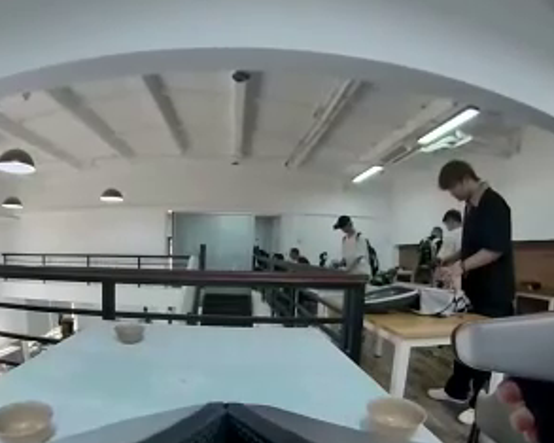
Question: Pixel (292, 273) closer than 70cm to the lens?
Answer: no

